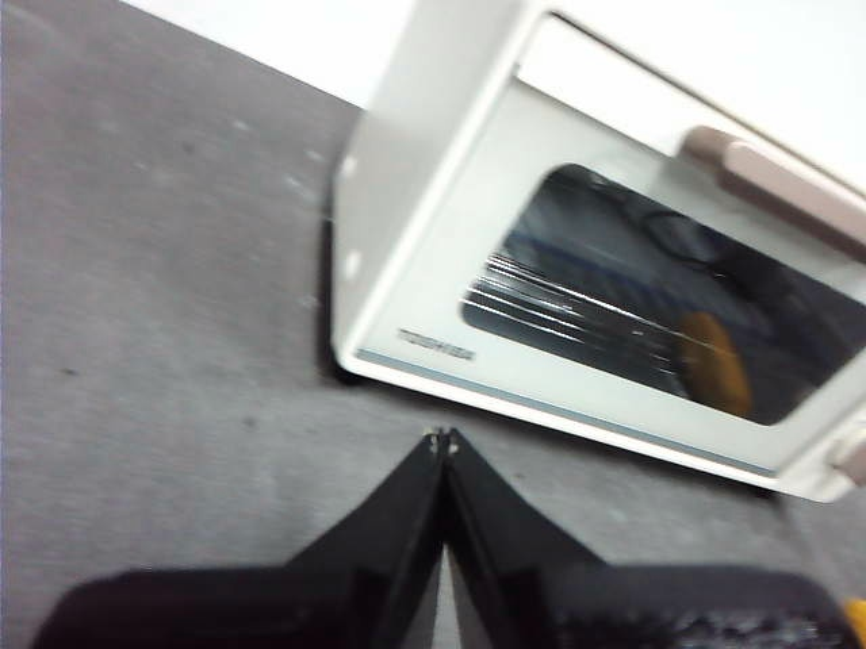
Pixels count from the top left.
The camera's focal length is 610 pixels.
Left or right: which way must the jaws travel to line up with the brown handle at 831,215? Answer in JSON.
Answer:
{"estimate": "right"}
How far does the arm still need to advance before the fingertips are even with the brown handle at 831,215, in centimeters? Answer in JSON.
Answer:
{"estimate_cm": 13.2}
